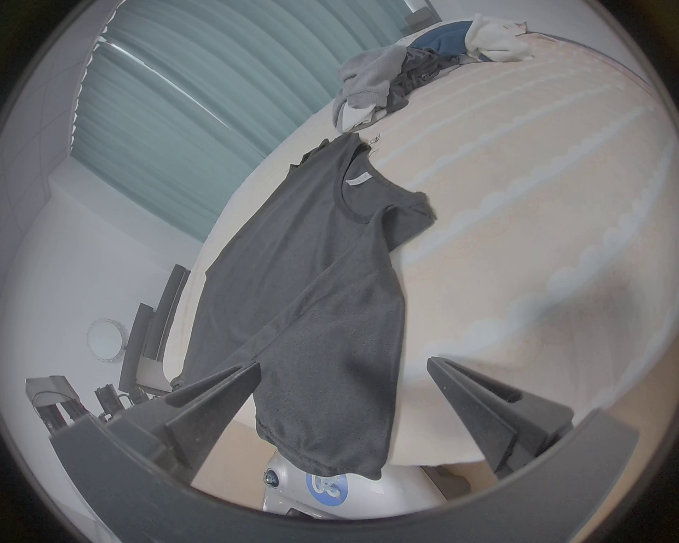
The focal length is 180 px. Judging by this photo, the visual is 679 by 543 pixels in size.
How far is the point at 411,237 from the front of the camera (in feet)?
0.469

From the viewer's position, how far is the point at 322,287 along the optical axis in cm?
17.9

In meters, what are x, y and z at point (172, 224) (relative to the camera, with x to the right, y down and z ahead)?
(-2.239, -0.623, 1.880)

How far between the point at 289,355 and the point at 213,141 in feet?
6.428

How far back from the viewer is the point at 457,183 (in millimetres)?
137

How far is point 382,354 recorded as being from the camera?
0.371 ft

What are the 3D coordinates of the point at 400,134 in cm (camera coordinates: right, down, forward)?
(9.3, -20.5, 22.9)

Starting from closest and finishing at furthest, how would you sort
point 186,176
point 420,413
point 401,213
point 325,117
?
point 420,413 → point 401,213 → point 325,117 → point 186,176

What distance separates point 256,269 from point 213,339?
0.168 meters

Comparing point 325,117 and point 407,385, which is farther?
point 325,117

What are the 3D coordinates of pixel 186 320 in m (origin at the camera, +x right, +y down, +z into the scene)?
(-0.562, 0.182, 0.543)

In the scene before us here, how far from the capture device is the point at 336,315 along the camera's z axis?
154mm

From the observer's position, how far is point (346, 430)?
0.099 m

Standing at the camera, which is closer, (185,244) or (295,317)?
(295,317)

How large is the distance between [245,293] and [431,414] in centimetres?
28.8

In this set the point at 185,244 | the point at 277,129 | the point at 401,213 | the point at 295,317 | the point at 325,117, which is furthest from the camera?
the point at 185,244

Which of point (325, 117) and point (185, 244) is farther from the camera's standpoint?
point (185, 244)

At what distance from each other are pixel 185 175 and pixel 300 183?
2.060m

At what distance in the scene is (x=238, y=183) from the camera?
1639 mm

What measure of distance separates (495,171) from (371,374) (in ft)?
0.629

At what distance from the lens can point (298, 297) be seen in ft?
0.636

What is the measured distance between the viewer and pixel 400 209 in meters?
0.160

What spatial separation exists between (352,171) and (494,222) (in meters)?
0.204
